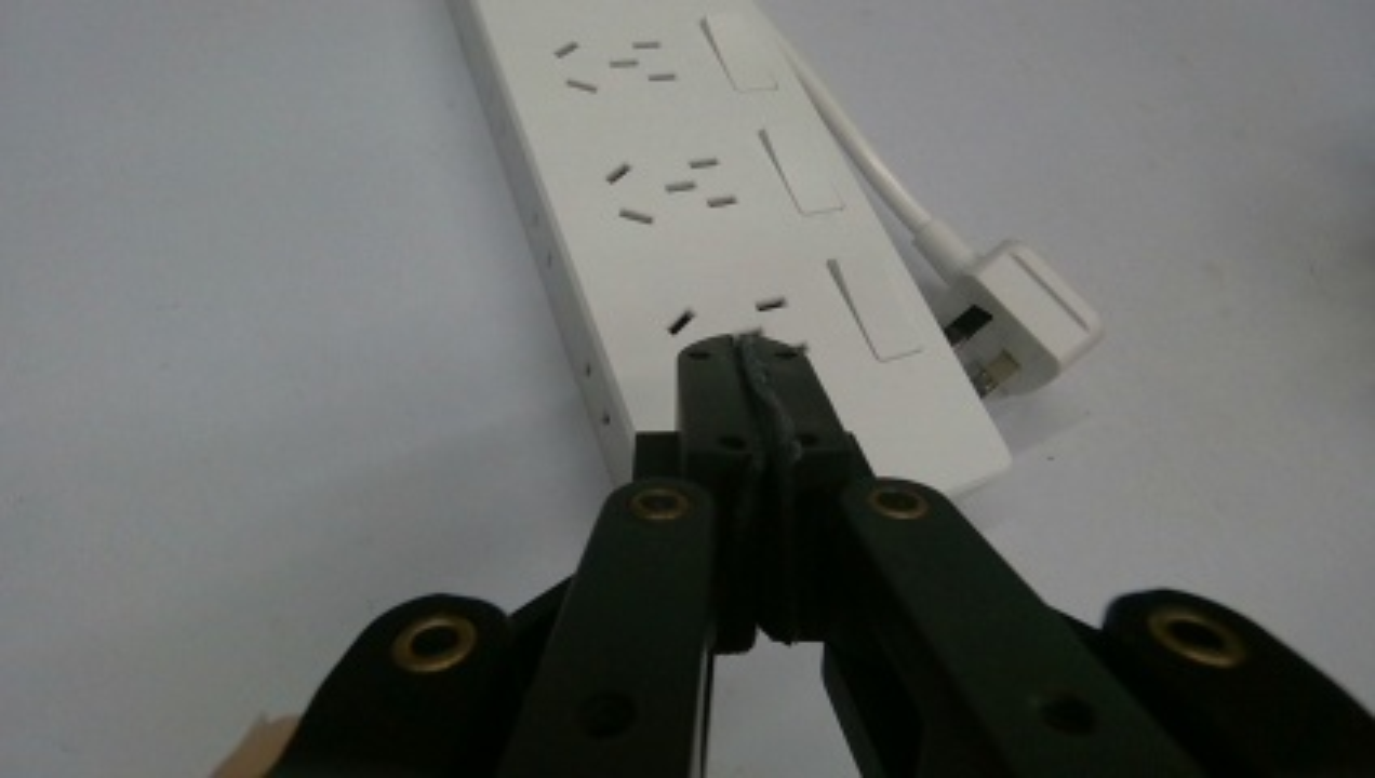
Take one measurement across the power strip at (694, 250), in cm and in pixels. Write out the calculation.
True span ≈ 8.7 cm
Endpoints: (552, 301), (861, 191)
Apparent span = √((861 - 552)² + (301 - 191)²) = 328 px
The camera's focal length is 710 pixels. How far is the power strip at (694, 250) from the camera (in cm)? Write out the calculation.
Distance = focal length × true span / apparent span = 710 × 8.7 / 328 = 18.8 cm
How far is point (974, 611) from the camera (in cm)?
6.1
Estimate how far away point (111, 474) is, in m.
0.142
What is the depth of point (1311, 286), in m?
0.259
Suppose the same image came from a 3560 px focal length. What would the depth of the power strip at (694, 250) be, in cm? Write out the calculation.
Distance = focal length × true span / apparent span = 3560 × 8.7 / 328 = 94.4 cm
